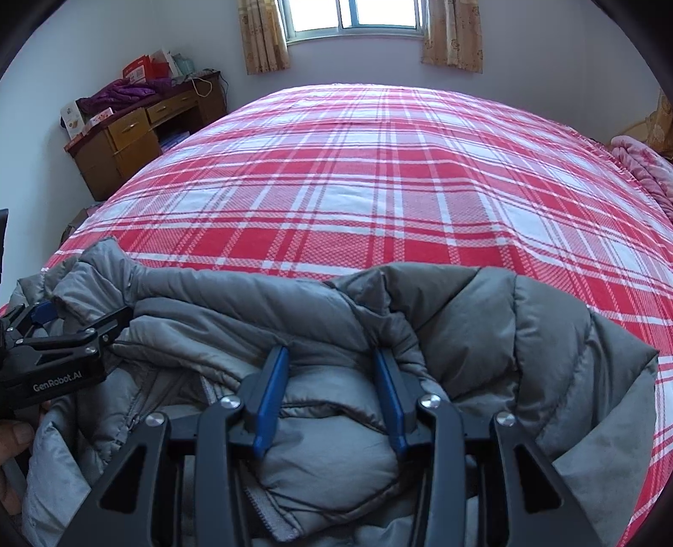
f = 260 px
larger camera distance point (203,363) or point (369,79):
point (369,79)
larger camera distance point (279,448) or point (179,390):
point (179,390)
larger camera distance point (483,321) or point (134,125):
point (134,125)
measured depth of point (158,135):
1264 millimeters
